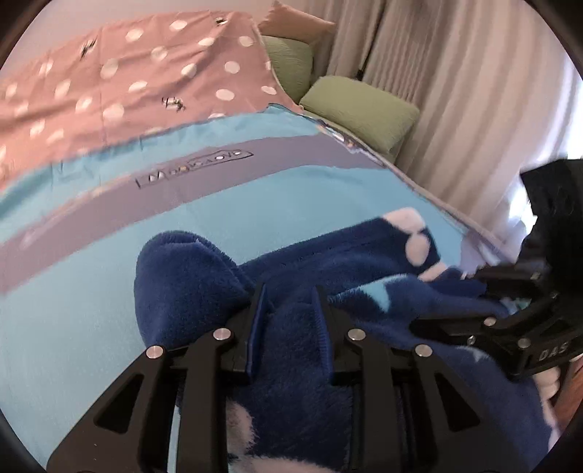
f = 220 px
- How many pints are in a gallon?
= There are eight pints in a gallon.
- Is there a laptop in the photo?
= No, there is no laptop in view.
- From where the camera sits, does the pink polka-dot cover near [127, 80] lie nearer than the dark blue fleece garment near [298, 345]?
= no
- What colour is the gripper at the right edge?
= The gripper is black.
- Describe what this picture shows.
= A crumpled piece of dark blue fabric with pale patches lies on a striped bed, with a pink dotted cover and cushions behind it and a black gripper at the right edge.
